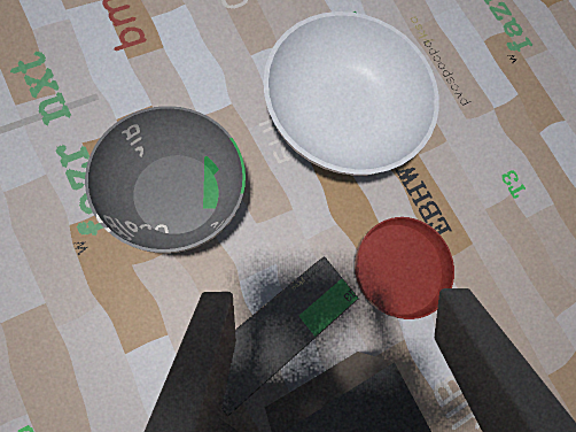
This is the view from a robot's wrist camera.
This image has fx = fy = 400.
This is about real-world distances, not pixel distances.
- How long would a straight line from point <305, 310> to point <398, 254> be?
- approximately 8 centimeters
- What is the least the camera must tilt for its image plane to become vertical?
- approximately 75°
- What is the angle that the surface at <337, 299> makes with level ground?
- approximately 0°
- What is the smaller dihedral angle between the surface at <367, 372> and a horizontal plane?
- approximately 89°
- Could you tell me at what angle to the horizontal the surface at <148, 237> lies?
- approximately 56°
